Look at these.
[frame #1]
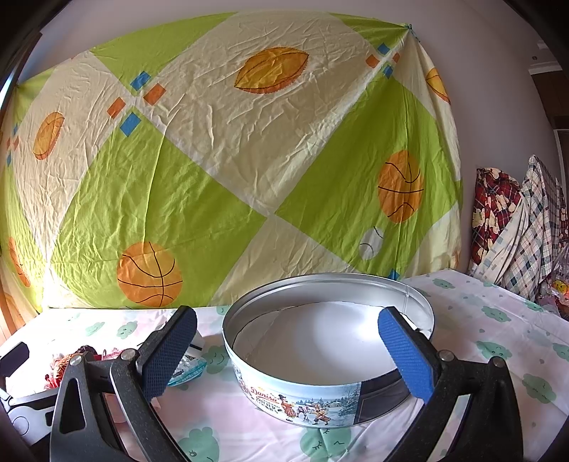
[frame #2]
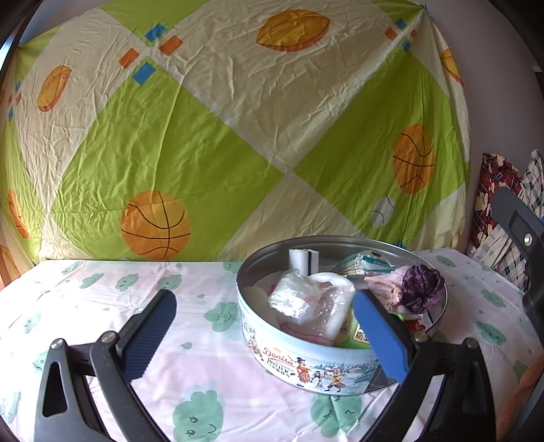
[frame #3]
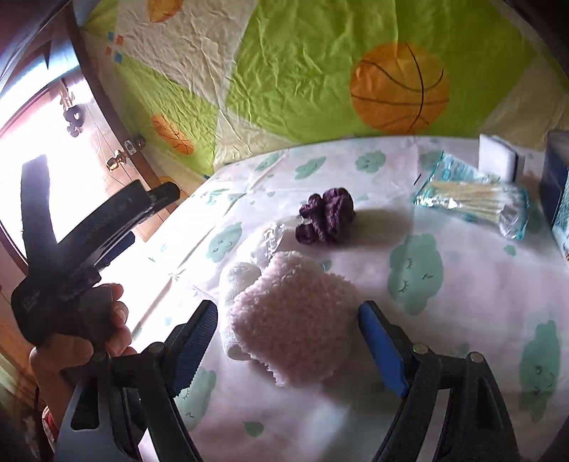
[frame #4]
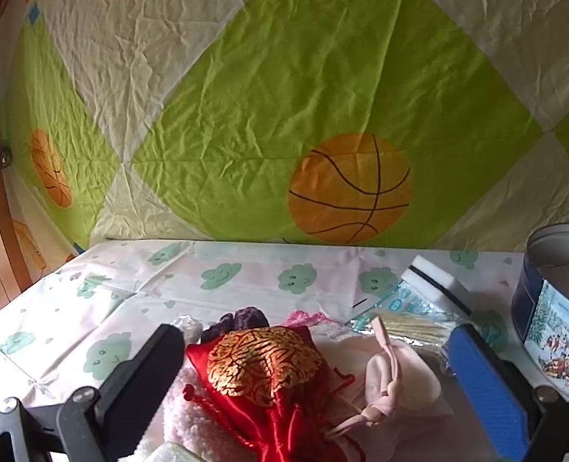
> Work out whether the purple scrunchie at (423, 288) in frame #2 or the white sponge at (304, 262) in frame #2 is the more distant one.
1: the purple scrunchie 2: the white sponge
2: the white sponge
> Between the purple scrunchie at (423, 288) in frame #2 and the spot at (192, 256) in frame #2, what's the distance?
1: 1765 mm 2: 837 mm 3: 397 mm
3: 397 mm
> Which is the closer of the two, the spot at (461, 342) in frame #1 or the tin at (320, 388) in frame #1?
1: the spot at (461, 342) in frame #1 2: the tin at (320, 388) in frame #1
2: the tin at (320, 388) in frame #1
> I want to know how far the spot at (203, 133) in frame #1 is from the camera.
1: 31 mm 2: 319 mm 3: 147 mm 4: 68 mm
2: 319 mm
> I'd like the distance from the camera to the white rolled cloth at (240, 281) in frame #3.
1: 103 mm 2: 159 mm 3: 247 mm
2: 159 mm
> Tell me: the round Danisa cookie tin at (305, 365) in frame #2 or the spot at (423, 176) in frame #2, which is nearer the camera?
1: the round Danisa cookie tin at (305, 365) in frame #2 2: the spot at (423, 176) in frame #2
1: the round Danisa cookie tin at (305, 365) in frame #2
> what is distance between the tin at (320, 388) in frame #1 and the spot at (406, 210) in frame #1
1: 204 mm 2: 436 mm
2: 436 mm
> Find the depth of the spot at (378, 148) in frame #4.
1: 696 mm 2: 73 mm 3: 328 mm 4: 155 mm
3: 328 mm
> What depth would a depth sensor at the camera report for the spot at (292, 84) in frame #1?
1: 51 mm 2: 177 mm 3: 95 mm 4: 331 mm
4: 331 mm
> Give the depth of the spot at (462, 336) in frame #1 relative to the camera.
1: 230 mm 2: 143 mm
1: 230 mm
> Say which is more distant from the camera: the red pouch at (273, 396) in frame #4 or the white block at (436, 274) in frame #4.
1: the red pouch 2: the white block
2: the white block
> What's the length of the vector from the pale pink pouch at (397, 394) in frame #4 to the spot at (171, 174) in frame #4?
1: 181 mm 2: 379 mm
2: 379 mm
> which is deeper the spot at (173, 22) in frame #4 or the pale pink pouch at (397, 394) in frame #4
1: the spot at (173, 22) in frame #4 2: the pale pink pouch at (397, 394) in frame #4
1: the spot at (173, 22) in frame #4
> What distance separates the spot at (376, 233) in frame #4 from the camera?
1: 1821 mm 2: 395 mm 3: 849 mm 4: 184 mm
2: 395 mm
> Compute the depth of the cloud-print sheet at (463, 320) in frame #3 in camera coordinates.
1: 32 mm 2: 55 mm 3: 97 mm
3: 97 mm
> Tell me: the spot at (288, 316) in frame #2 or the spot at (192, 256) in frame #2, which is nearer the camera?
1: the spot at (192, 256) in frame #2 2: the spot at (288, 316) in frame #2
2: the spot at (288, 316) in frame #2
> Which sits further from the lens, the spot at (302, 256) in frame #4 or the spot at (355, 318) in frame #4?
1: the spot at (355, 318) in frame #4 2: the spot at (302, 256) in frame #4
2: the spot at (302, 256) in frame #4
